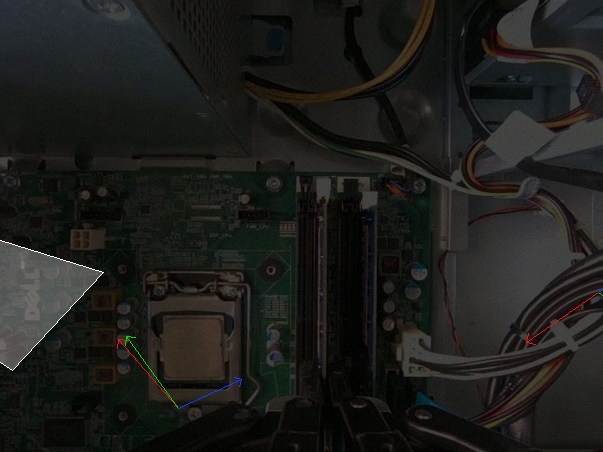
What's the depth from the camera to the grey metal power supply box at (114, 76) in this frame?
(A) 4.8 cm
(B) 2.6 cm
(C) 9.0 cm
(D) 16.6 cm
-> (C) 9.0 cm
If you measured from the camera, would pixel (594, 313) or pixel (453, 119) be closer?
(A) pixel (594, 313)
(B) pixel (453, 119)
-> (A) pixel (594, 313)
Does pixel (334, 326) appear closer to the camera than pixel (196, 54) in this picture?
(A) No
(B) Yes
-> (A) No
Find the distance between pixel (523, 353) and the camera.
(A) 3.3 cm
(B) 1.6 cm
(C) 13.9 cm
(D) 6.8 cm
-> (C) 13.9 cm
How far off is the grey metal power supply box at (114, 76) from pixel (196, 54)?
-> 2.1 cm.
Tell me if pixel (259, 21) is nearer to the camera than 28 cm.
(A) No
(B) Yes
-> (B) Yes
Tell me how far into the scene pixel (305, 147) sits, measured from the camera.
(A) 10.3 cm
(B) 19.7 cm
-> (B) 19.7 cm
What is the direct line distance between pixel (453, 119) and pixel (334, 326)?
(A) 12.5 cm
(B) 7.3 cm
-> (A) 12.5 cm
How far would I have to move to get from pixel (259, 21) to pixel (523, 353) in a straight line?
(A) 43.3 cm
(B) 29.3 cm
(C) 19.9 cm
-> (C) 19.9 cm
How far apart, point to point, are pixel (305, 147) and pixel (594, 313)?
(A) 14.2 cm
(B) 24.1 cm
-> (A) 14.2 cm
